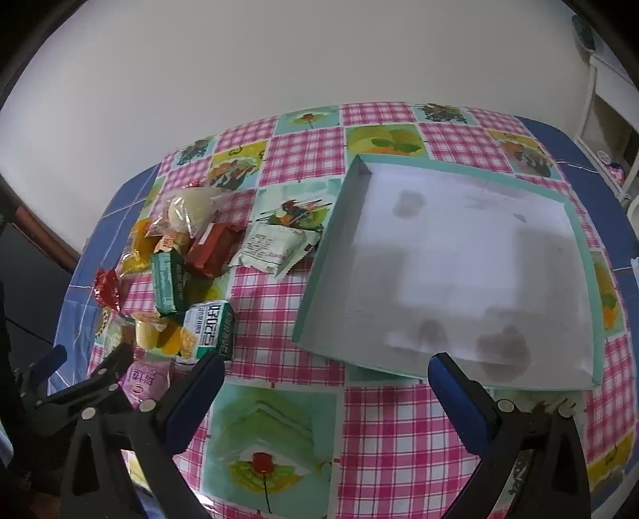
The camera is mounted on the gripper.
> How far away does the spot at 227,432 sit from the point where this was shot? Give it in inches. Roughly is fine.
~7 inches
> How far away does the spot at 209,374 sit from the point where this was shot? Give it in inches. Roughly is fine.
~4 inches
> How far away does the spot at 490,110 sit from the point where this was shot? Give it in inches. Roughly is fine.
~13 inches
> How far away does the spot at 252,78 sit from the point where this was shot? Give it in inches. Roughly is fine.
~13 inches
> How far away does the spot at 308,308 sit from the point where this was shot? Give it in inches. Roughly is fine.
~9 inches
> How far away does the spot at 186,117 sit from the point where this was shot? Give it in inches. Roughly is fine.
~15 inches
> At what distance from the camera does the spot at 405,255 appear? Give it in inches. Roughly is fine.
~9 inches
